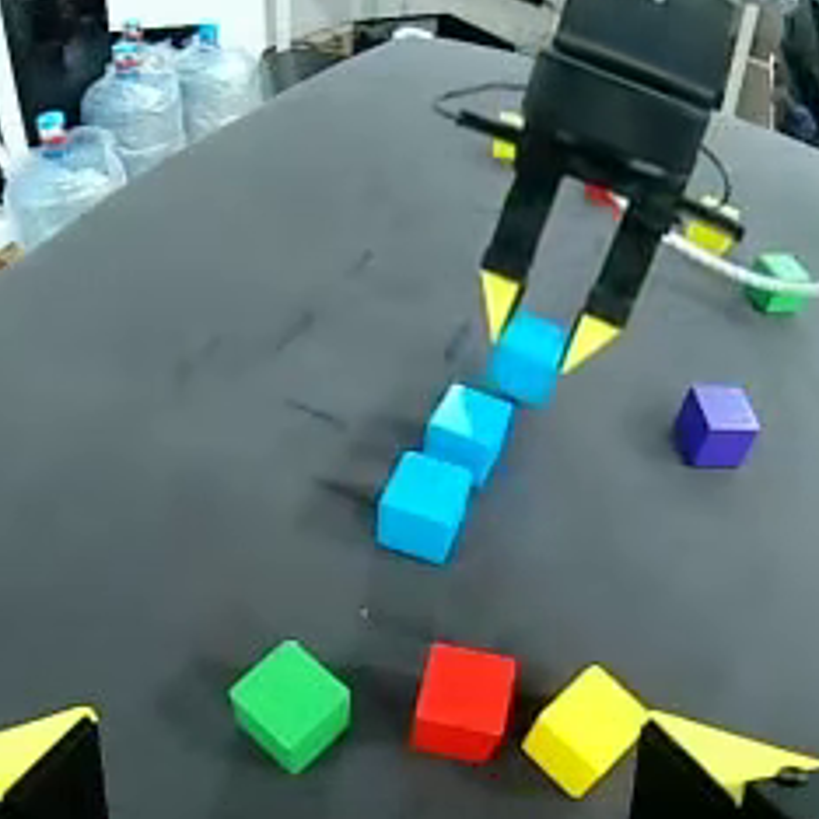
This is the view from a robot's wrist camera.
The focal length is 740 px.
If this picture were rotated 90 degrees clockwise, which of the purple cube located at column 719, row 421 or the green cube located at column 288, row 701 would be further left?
the green cube
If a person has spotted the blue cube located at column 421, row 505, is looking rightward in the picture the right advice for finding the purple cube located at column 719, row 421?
yes
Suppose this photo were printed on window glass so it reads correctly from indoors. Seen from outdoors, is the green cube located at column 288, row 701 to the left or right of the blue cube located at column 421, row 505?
right
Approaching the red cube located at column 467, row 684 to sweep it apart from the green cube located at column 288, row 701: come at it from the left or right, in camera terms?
left
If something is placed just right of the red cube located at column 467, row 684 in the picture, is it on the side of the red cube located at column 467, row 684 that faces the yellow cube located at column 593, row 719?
yes
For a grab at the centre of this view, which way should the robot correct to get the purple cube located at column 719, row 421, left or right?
right
